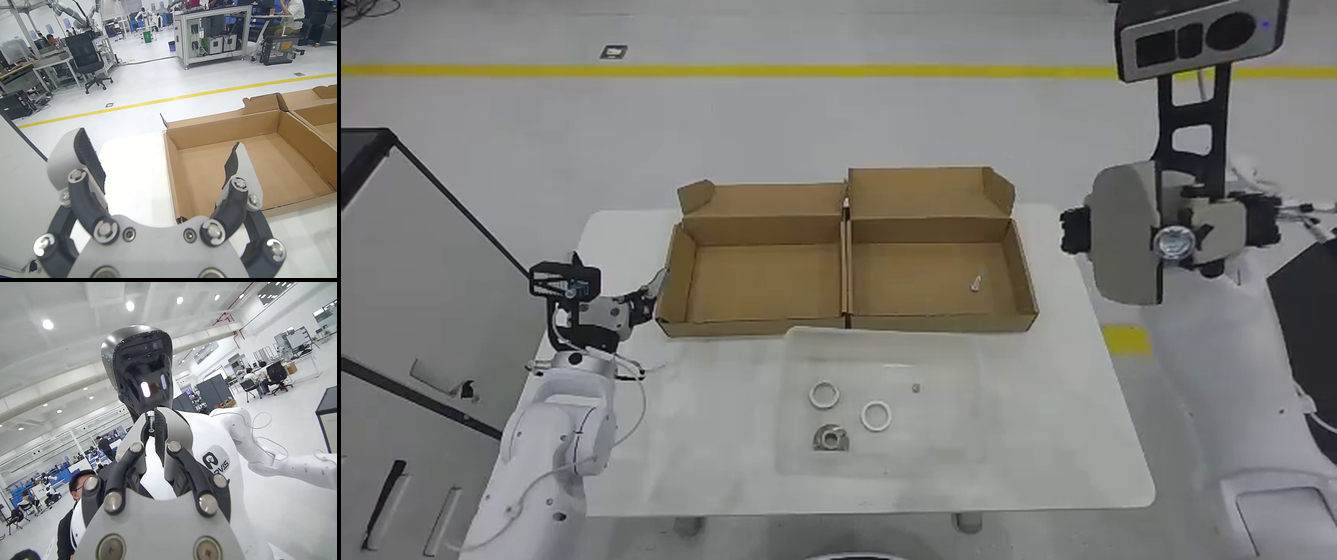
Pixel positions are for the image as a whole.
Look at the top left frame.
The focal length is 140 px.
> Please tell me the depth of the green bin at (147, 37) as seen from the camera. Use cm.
528.9 centimetres
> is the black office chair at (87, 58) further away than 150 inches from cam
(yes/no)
no
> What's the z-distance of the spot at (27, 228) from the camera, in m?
0.375 metres
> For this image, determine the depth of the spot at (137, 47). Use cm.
481.8 centimetres
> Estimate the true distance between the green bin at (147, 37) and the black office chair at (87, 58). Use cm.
361.2 centimetres
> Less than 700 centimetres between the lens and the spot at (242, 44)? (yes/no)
yes
